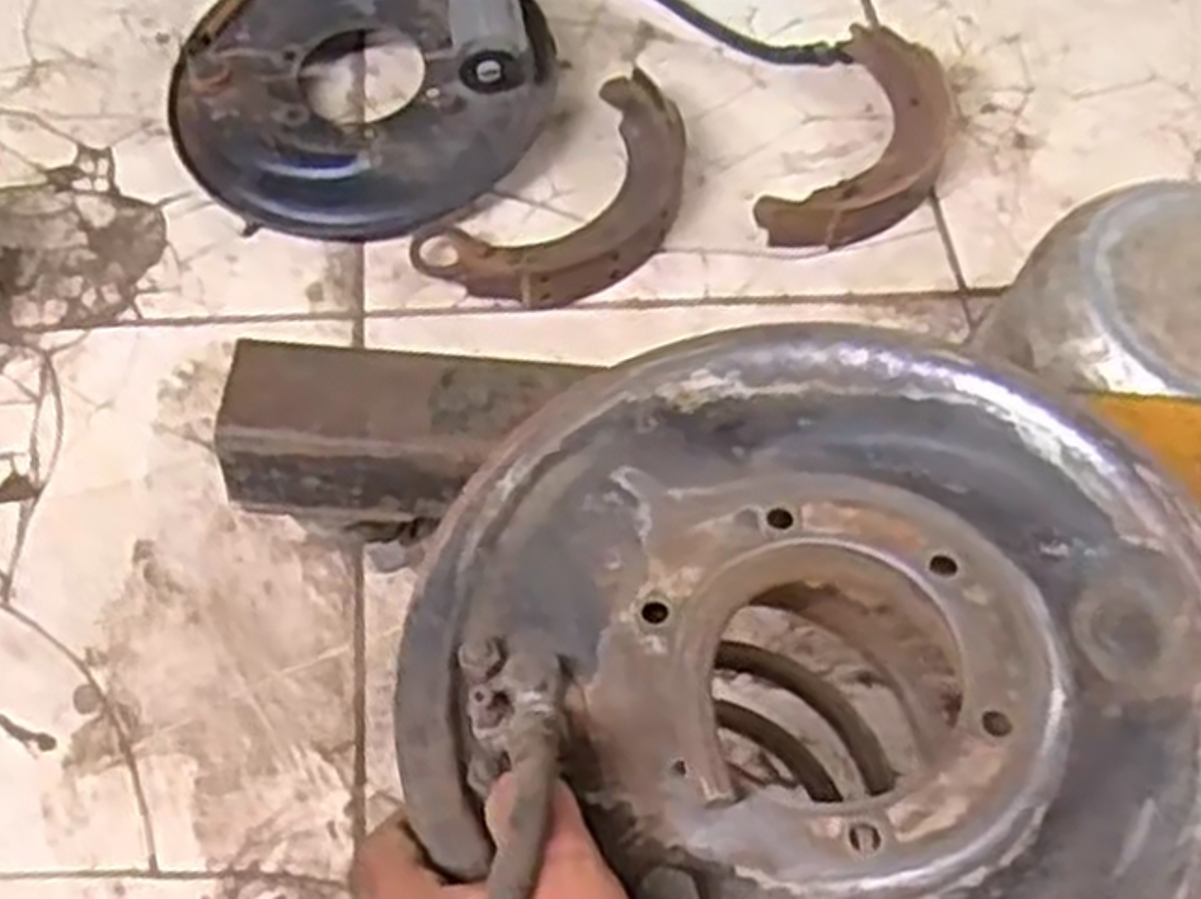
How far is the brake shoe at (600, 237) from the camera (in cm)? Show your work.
Edges: (422, 273), (654, 83)
Real size parallel to the image plane ≈ 20.6 cm
Size in pixels = √((654 - 422)² + (273 - 83)²) = 300 px
Focal length ≈ 1390 px
Depth = focal length × real size / size in pixels = 1390 × 20.6 / 300 = 95.4 cm
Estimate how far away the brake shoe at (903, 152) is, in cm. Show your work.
Edges: (889, 28), (770, 246)
Real size parallel to the image plane ≈ 17.8 cm
Size in pixels = √((889 - 770)² + (246 - 28)²) = 248 px
Depth = focal length × real size / size in pixels = 1390 × 17.8 / 248 = 99.8 cm
